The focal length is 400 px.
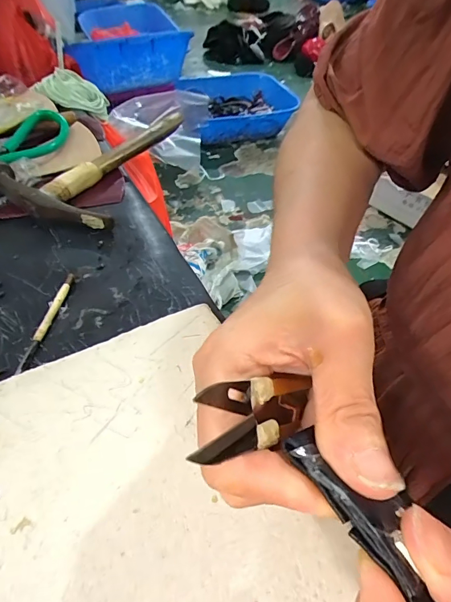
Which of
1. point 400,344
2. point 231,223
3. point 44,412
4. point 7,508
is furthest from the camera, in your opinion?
point 231,223

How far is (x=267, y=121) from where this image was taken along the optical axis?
2.127 m

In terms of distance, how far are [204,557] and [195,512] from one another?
1.9cm

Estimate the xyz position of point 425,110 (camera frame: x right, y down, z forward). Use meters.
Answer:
(0.111, -0.106, 0.224)

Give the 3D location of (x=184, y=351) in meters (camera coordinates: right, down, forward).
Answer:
(-0.026, 0.032, 0.256)

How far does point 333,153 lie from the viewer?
0.869 feet

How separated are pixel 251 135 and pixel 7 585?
2230 mm

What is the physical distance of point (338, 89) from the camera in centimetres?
27.2

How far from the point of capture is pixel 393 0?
0.672ft

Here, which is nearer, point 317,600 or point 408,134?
point 317,600

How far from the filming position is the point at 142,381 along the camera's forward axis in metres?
0.241

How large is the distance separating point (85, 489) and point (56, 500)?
0.014 metres

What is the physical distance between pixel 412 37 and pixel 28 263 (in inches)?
12.51

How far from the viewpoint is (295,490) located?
12.4 centimetres

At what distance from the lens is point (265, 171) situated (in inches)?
77.60

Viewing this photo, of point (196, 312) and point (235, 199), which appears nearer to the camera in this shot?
point (196, 312)

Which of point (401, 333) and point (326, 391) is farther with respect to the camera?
point (401, 333)

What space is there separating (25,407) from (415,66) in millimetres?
287

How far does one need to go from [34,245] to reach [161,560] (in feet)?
0.926

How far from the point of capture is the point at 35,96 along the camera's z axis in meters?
0.526

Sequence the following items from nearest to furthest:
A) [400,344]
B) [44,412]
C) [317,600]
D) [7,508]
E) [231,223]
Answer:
1. [317,600]
2. [7,508]
3. [44,412]
4. [400,344]
5. [231,223]

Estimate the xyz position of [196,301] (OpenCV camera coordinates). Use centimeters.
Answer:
(-2.3, 0.0, 31.6)

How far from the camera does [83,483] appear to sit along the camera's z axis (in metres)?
0.202
